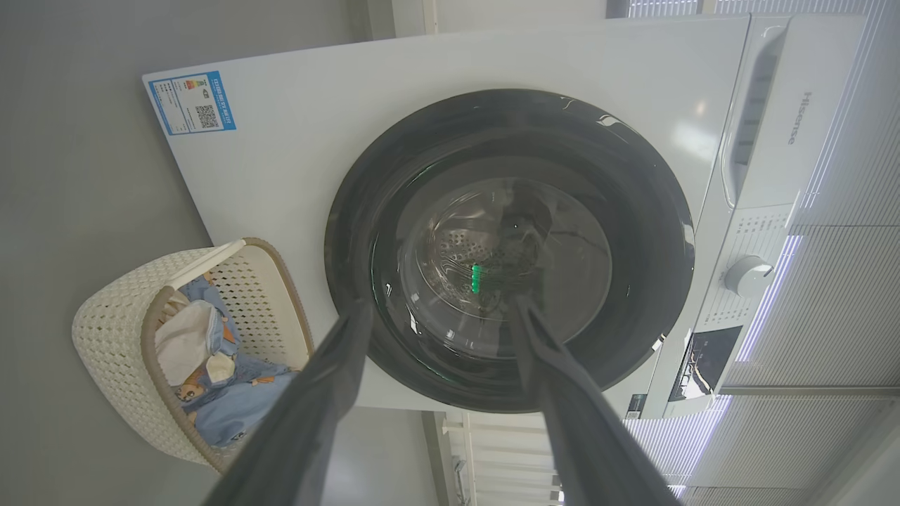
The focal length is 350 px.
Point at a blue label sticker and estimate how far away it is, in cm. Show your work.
Position in the image: (188, 95)
Edges: (188, 75), (196, 132)
Size in pixels = √((196 − 188)² + (132 − 75)²) = 58 px
Real size ≈ 7.0 cm
Distance = focal length × real size ÷ size in pixels = 350 × 7.0 ÷ 58 = 42.2 cm
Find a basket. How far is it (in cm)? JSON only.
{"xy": [114, 327], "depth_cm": 34.0}
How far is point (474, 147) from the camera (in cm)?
40.8
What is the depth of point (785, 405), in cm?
195.8
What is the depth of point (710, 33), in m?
0.339
